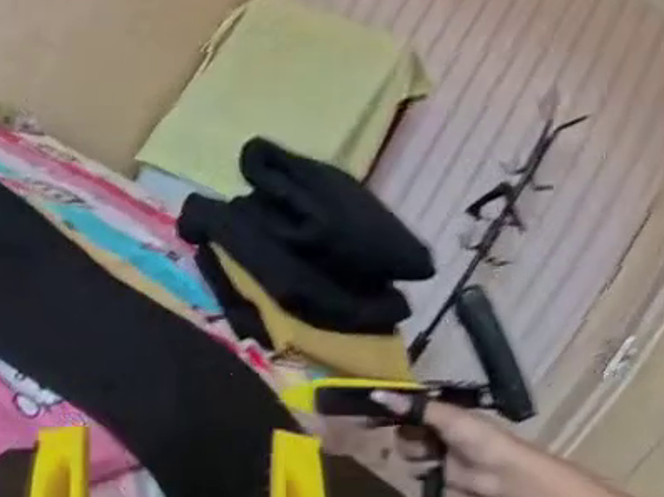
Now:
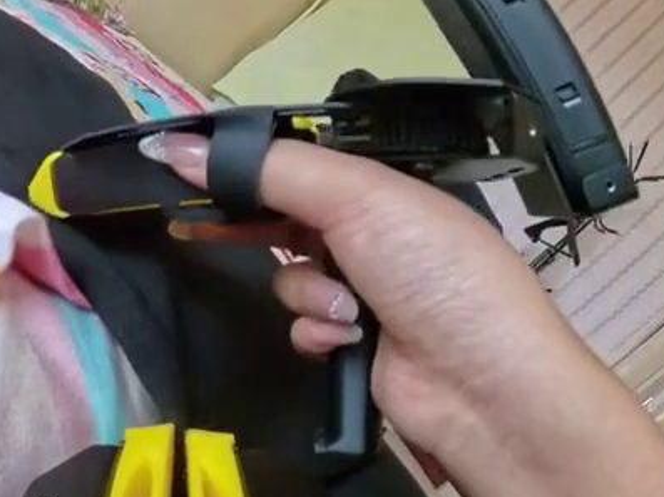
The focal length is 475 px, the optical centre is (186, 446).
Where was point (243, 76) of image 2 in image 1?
[161, 141]
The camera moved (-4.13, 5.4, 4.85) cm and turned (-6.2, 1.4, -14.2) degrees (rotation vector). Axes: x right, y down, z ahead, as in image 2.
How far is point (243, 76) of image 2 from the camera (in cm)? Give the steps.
Match in image 1: (161, 141)
Lens distortion: too large to triangulate
Depth by eye ≈ 183.9 cm
